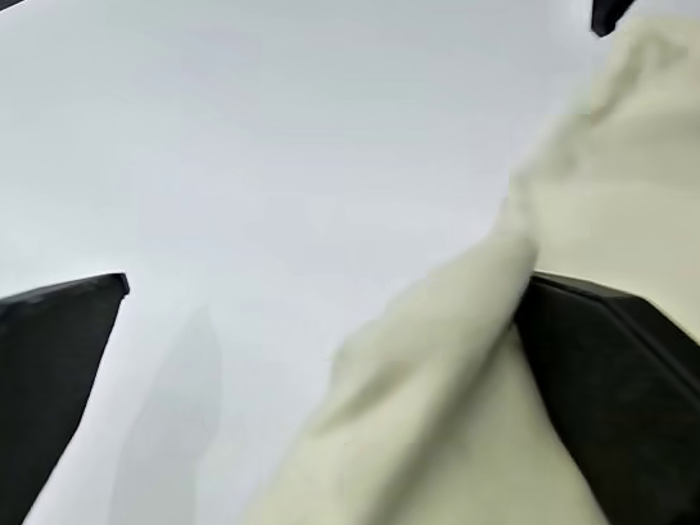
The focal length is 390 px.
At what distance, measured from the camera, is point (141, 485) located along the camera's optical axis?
94 mm

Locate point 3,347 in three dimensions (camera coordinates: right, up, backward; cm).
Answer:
(-5.4, -1.3, -5.9)

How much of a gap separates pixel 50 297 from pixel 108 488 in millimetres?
56

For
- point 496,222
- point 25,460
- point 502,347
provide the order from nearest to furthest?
point 25,460 < point 502,347 < point 496,222

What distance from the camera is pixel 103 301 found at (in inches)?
3.46

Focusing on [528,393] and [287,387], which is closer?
[528,393]

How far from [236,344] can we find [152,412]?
0.095ft

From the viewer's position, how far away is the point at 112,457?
0.100 m

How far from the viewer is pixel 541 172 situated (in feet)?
0.482

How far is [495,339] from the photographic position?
0.083 m

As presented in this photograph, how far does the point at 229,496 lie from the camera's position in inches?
3.55

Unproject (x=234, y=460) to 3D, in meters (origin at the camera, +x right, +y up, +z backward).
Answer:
(-0.029, -0.050, -0.095)

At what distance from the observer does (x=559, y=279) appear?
0.081 m

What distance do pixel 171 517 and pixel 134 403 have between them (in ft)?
0.113

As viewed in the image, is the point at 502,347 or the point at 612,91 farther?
the point at 612,91

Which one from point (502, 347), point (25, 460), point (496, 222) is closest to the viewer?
point (25, 460)

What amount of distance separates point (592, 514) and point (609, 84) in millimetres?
169

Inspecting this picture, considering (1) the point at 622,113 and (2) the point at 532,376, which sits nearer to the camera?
(2) the point at 532,376

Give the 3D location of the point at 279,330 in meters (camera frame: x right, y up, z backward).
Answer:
(-0.022, -0.021, -0.120)

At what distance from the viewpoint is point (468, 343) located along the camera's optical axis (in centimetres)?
8.1

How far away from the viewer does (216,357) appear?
11.6cm
